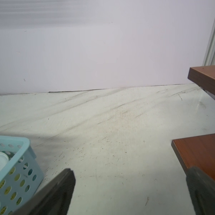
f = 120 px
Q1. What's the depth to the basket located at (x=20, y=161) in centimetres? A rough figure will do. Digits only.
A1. 19

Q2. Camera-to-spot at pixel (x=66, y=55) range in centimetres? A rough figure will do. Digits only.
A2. 42

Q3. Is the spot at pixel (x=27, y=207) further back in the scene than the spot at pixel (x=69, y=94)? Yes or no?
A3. no

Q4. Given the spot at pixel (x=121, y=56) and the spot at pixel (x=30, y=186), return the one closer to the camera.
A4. spot at pixel (x=30, y=186)

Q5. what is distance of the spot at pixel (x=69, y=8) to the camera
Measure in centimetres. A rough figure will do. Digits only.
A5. 36

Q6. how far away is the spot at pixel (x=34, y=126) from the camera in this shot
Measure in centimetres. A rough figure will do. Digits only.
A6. 36

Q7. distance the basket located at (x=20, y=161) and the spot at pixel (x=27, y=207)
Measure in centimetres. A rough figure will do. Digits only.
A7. 14

